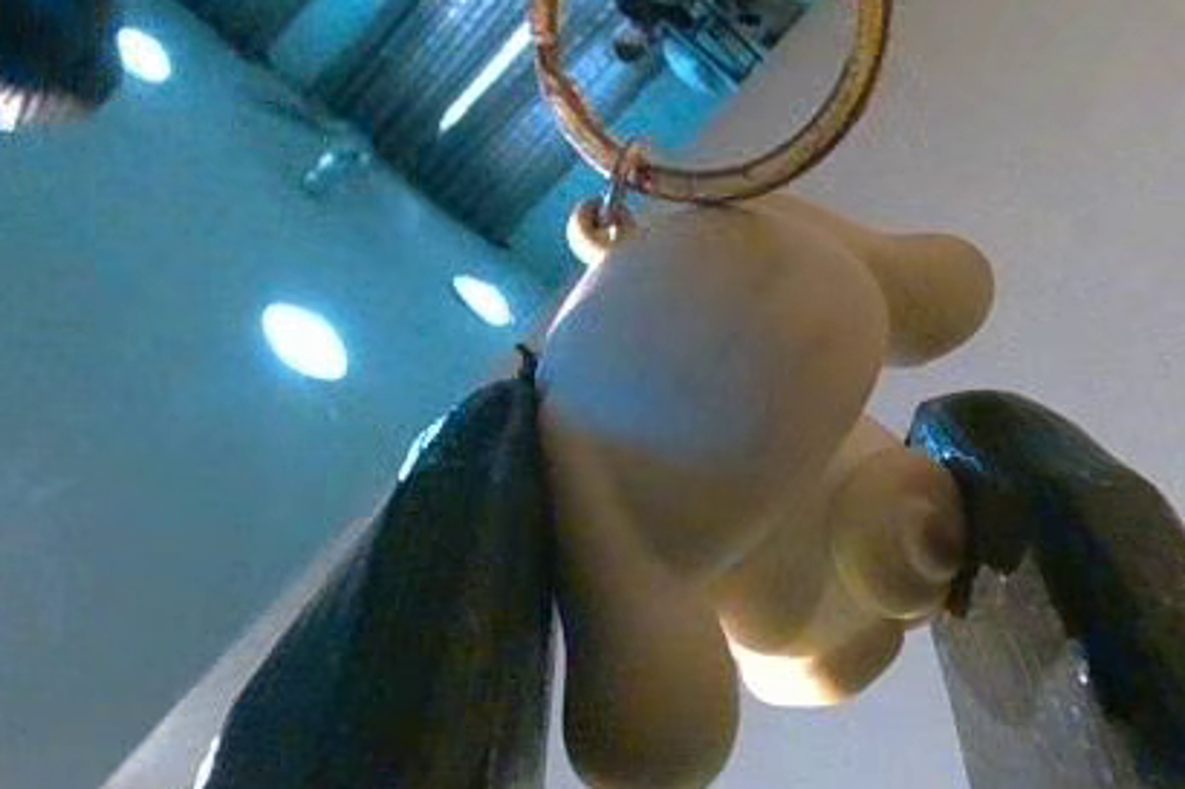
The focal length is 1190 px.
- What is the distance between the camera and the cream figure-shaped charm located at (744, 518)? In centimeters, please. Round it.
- Approx. 8 centimeters
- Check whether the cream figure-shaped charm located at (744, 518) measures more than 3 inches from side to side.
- Nope
